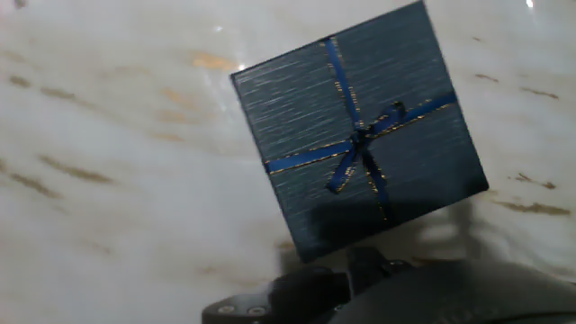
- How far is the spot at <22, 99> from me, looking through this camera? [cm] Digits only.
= 33.2
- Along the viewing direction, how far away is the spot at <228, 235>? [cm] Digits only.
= 33.8
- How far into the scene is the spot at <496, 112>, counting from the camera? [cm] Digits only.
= 35.0
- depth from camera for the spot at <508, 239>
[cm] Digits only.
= 34.8
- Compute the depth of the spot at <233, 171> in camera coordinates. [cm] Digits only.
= 33.8
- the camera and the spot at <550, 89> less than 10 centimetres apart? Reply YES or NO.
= NO
